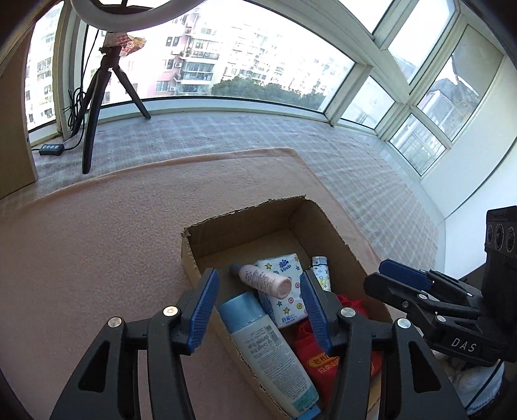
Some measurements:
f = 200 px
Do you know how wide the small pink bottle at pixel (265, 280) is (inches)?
0.9 in
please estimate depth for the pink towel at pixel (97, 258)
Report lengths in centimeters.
It's 16.7 cm away.
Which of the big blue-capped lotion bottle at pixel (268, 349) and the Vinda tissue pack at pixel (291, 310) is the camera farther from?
The Vinda tissue pack.
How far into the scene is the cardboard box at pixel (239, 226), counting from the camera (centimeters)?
It's 21.8 cm away.
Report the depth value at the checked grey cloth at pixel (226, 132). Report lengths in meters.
0.402 m, roughly.
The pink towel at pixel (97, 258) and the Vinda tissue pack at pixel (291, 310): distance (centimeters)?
Roughly 22.2 cm in a straight line.
